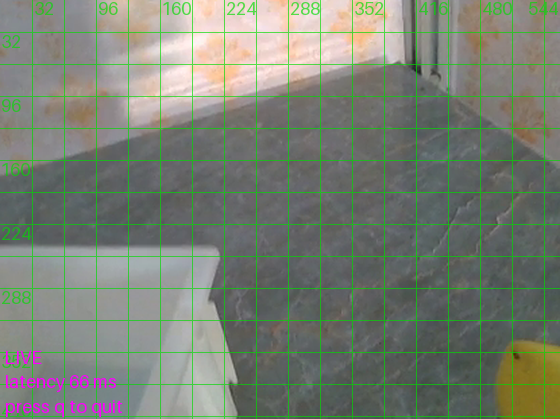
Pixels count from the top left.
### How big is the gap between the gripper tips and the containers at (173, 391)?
8.2 centimetres

